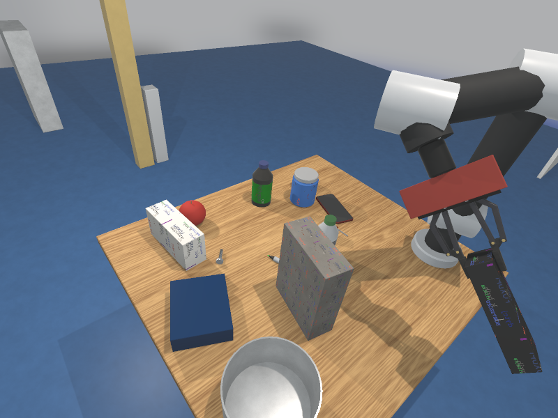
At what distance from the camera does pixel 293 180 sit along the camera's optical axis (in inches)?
40.38

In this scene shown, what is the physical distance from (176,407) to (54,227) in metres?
1.275

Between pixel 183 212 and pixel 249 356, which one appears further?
pixel 183 212

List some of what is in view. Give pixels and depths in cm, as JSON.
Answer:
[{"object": "phone", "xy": [334, 208], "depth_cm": 106.1}, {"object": "box", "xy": [312, 276], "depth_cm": 61.1}]

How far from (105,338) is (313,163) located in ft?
3.756

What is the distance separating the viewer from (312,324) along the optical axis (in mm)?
660

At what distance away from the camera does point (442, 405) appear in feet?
4.173

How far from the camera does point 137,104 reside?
2.090m

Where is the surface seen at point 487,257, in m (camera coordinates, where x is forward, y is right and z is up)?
(0.516, 0.336, -0.078)

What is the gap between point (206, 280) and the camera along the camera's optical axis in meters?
0.745

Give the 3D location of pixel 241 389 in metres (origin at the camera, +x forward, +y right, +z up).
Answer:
(0.608, -0.071, -0.344)

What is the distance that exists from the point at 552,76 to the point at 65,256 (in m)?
1.998

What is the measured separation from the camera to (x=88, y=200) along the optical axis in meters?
2.026

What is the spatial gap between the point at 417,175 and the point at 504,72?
2230 mm

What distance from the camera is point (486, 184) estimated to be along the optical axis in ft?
1.670

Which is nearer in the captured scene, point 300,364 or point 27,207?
point 300,364

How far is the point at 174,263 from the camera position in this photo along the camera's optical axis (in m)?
0.833

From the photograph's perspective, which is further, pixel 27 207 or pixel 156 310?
pixel 27 207
